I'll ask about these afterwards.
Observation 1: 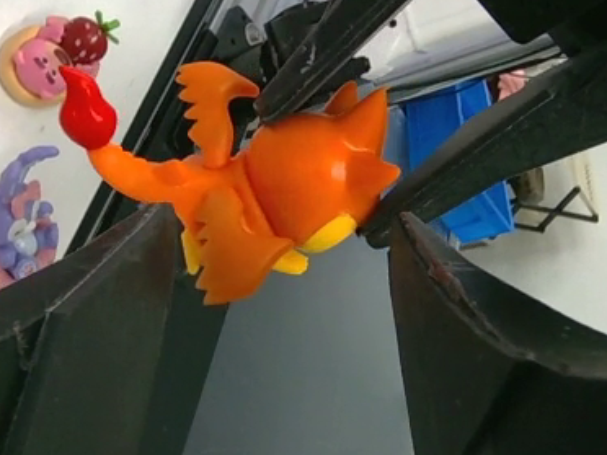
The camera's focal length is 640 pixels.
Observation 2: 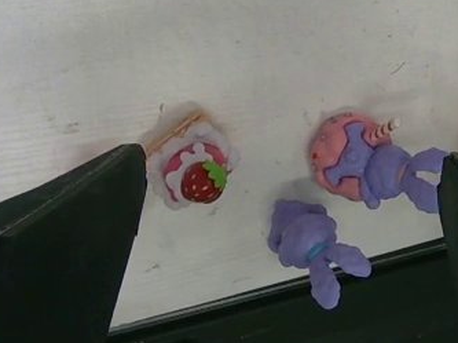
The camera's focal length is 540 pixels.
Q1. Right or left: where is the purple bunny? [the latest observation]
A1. right

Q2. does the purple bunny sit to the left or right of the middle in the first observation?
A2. left

